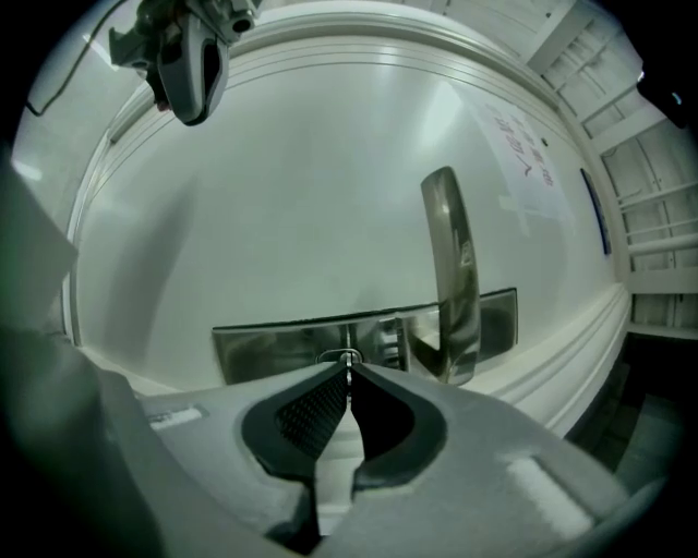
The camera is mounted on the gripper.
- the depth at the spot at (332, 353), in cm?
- 13.7 cm from the camera.
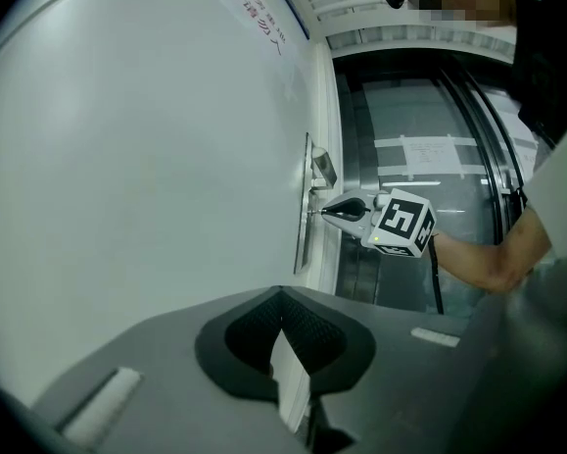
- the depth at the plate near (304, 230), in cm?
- 30.7 cm from the camera.
